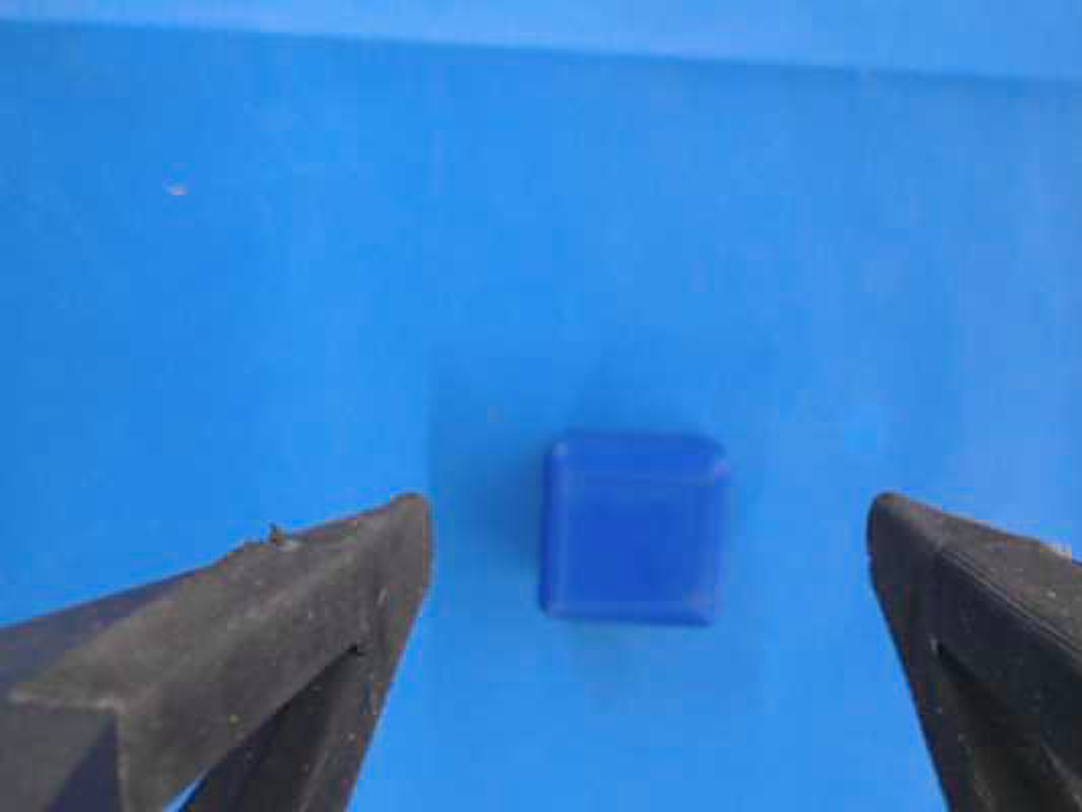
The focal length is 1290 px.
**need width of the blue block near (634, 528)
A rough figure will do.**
Roughly 4 centimetres.

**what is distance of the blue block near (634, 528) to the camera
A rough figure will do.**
Approximately 28 centimetres.

